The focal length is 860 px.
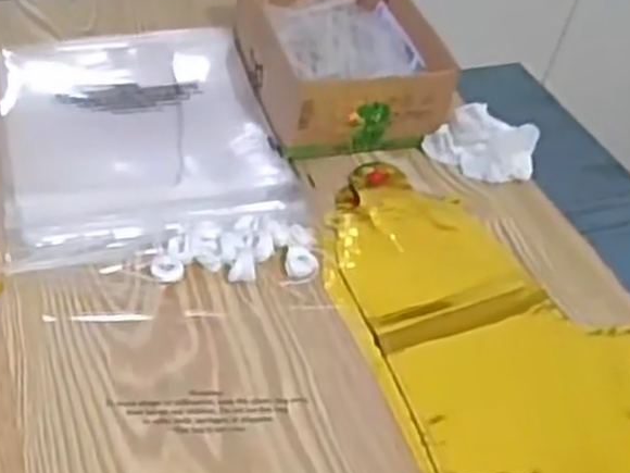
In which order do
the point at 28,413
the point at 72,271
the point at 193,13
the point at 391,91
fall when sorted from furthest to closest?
the point at 193,13
the point at 391,91
the point at 72,271
the point at 28,413

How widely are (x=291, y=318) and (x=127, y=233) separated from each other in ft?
0.410

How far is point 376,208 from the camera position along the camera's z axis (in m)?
0.623

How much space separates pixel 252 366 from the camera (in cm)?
51.8

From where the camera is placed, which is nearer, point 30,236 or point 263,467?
point 263,467

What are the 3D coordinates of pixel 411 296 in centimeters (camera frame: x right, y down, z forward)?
(5.8, 3.8, 57.9)

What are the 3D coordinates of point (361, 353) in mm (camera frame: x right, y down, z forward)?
(25, 70, 538)

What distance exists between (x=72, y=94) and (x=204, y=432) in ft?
1.064

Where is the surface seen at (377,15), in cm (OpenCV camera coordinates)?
(5.1, -19.1, 75.9)

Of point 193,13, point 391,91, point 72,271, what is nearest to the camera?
point 72,271

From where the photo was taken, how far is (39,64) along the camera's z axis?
686 mm

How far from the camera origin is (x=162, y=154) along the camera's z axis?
63.7cm

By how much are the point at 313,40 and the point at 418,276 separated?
9.71 inches

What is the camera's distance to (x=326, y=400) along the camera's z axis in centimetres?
51.0

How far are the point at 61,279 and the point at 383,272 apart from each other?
0.695ft

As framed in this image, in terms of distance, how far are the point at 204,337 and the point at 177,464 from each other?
0.089 meters

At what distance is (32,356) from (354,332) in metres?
0.199

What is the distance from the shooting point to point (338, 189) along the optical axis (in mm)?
642

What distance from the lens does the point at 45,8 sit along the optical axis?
778 mm

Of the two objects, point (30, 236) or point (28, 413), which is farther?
point (30, 236)

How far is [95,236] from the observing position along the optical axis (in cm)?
56.8

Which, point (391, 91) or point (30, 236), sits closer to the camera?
point (30, 236)

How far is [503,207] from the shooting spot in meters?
0.661
